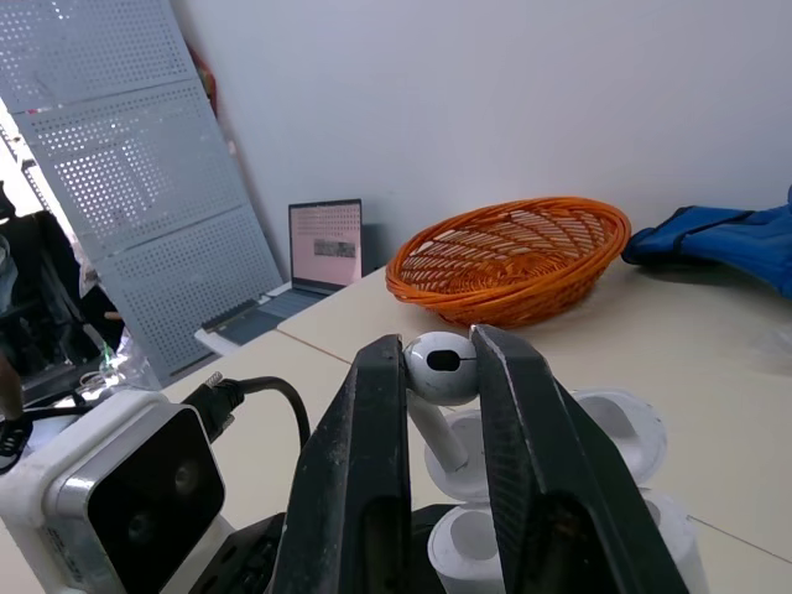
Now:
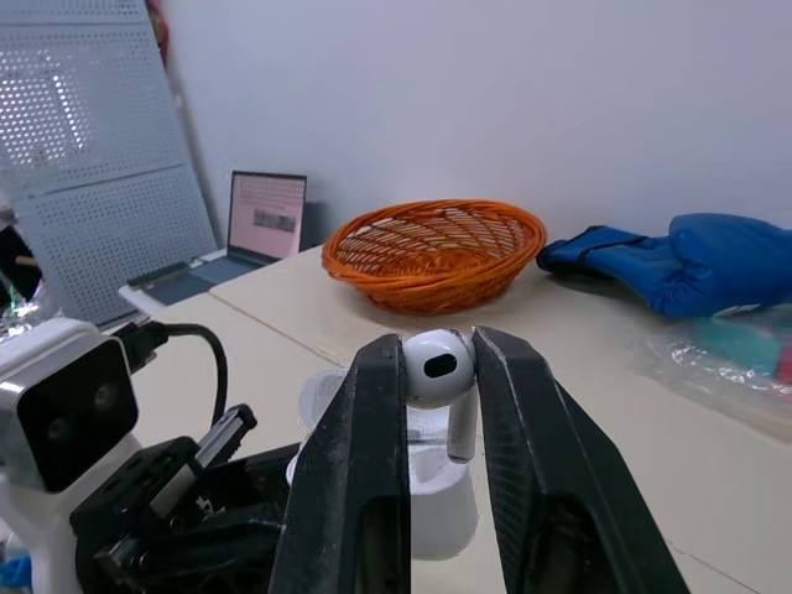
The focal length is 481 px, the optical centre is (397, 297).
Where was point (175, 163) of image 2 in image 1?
[235, 205]
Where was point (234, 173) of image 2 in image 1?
[290, 207]
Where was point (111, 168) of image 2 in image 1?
[178, 219]
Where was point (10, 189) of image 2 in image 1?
[91, 251]
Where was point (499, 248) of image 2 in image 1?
[576, 246]
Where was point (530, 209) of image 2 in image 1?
[605, 200]
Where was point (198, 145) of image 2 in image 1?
[255, 185]
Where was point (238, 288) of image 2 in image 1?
[304, 322]
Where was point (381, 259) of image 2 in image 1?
[448, 274]
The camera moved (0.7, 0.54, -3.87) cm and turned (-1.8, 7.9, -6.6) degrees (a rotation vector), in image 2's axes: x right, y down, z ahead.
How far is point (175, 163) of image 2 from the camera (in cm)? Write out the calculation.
In image 1: (235, 205)
Lens distortion: small
With the camera's turn undone = (235, 205) rotated by (1.8, -7.9, 6.6) degrees = (169, 160)
Disparity in x = 169 − 175 = -6 px, too small to triangulate
Estimated depth ≈ 126.5 cm
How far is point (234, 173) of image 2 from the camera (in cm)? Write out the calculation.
In image 1: (290, 207)
Lens distortion: small
With the camera's turn undone = (290, 207) rotated by (1.8, -7.9, 6.6) degrees = (230, 171)
Disparity in x = 230 − 234 = -4 px, too small to triangulate
Estimated depth ≈ 108.9 cm
